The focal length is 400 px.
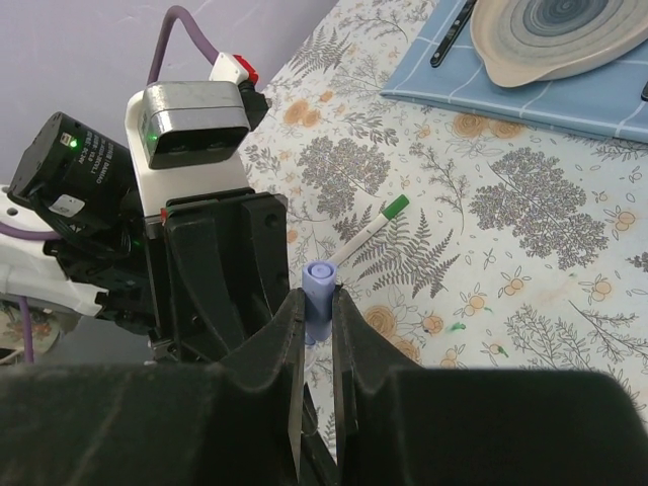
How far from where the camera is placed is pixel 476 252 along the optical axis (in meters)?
0.367

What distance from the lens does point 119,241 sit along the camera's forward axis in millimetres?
285

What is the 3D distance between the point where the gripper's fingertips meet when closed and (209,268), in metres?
0.071

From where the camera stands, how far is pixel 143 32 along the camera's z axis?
577 mm

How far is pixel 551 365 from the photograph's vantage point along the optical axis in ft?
0.989

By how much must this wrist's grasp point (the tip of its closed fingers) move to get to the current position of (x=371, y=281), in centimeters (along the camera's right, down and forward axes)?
(5.0, 1.7, 26.9)

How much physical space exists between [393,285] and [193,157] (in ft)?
0.860

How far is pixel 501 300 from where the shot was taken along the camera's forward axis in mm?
339

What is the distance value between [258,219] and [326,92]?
43.0 cm

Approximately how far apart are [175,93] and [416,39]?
435mm

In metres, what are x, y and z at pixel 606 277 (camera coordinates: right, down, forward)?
(0.217, 0.023, 0.302)

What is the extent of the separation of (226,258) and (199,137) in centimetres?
6.8

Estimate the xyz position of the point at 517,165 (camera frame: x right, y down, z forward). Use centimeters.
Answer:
(18.4, -7.8, 37.5)

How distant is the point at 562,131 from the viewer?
1.178ft

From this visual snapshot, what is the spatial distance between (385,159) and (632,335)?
0.293 m

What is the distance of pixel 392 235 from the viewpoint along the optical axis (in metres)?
0.425

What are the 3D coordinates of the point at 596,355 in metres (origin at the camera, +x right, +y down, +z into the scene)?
(0.199, 0.079, 0.288)

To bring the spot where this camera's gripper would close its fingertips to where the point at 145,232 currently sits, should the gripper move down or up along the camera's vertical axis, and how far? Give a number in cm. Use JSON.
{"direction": "up", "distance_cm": 2.7}

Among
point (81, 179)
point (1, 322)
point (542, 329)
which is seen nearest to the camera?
point (81, 179)

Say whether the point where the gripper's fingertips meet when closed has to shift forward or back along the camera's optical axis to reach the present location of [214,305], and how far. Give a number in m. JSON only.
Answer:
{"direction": "forward", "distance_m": 0.045}

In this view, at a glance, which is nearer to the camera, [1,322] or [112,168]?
[112,168]

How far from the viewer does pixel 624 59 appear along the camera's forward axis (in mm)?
353

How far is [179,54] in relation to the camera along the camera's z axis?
0.617m

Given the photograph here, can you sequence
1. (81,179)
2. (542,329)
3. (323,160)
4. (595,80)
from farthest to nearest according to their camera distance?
(323,160) > (595,80) > (542,329) > (81,179)

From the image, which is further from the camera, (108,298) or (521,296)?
(108,298)

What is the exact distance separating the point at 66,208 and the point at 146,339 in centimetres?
42.1

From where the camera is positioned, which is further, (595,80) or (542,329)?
(595,80)
